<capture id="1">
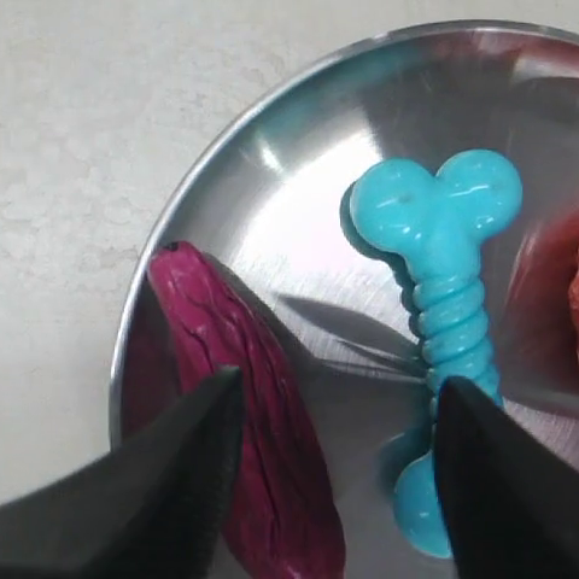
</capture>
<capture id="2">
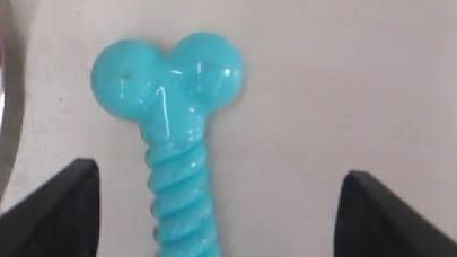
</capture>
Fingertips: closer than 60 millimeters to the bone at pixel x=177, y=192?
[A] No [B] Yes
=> [A]
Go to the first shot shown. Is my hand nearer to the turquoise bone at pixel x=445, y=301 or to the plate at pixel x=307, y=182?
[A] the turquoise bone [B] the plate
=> [A]
